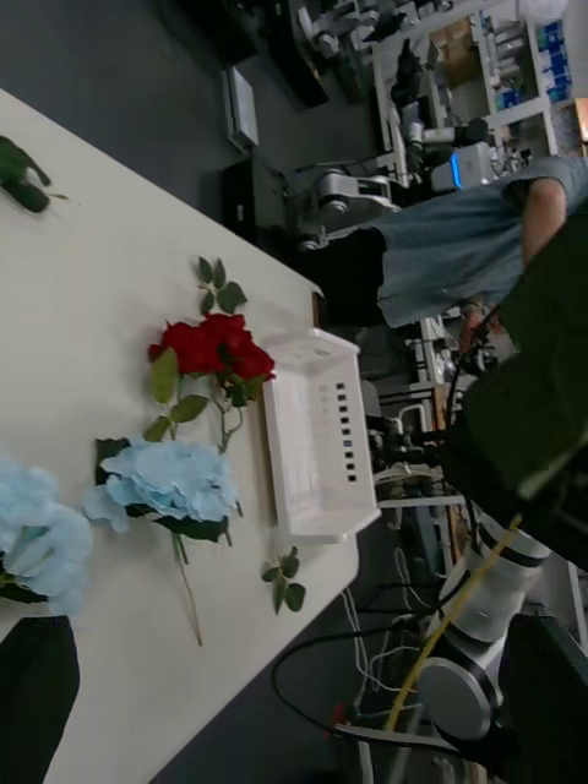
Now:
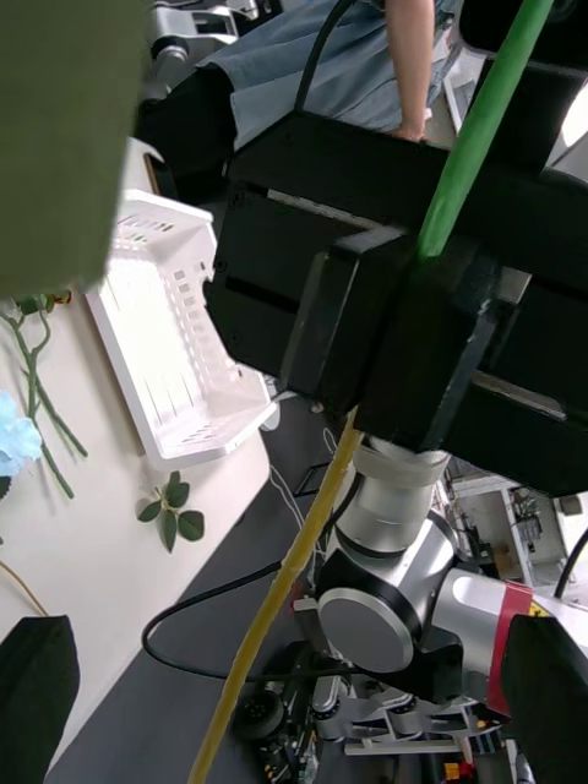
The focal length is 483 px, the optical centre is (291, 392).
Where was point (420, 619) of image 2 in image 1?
[498, 700]
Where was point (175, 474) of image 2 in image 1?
[294, 549]
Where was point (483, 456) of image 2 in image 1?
[560, 548]
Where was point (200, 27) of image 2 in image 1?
[361, 189]
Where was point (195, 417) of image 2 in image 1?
[313, 506]
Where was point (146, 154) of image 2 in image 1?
[314, 293]
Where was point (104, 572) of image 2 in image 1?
[234, 612]
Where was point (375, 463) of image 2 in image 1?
[480, 566]
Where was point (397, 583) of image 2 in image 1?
[484, 667]
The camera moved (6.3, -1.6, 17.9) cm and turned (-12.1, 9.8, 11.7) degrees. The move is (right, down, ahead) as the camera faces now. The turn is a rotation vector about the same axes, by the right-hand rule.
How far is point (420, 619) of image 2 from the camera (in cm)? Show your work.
In image 1: (498, 700)
Lens distortion: small
Corrected for the turn = (498, 700) rotated by (12.1, -9.8, -11.7) degrees = (432, 527)
Shift in y = 527 − 619 = -92 px
Pixels from centre = 527 − 392 = 135 px
Depth = (focal length × move down − pixels from centre × move ahead) / shift = (483 × (-1.6) − 135 × 17.9) / (-92) = (-772.8 − 2416.5) / (-92) = -3189.3 / (-92) = 34.7 cm
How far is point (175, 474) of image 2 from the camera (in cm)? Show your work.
In image 1: (294, 549)
Lens distortion: small
Corrected for the turn = (294, 549) rotated by (12.1, -9.8, -11.7) degrees = (233, 448)
Shift in x = 233 − 175 = 58 px
Pixels from centre = 233 − 291 = -58 px
Depth = (focal length × move right − pixels from centre × move ahead) / shift = (483 × 6.3 − (-58) × 17.9) / 58 = (3042.9 − (-1038.2)) / 58 = 4081.1 / 58 = 70.4 cm
